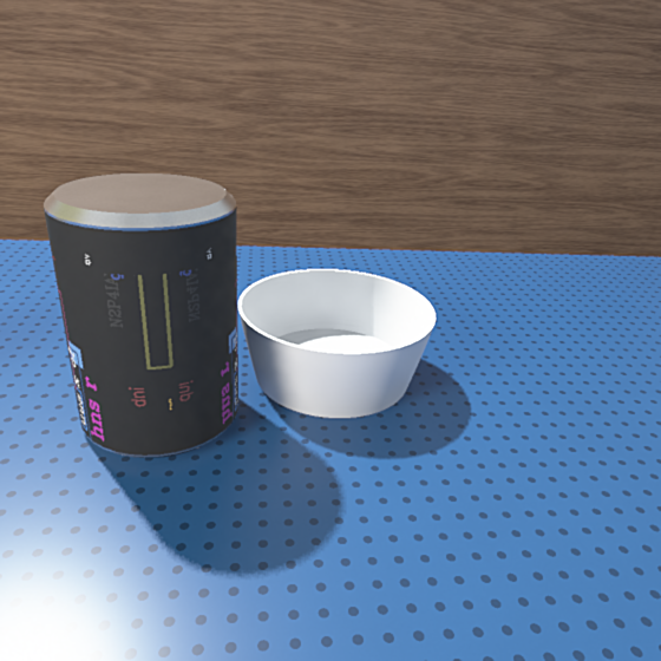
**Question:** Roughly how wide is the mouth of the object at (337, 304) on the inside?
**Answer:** Around 10.3cm

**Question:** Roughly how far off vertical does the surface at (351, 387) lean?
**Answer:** Around 13°

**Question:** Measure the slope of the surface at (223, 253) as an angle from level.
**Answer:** Around 90°

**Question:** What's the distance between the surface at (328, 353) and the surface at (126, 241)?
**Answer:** Around 10.1cm

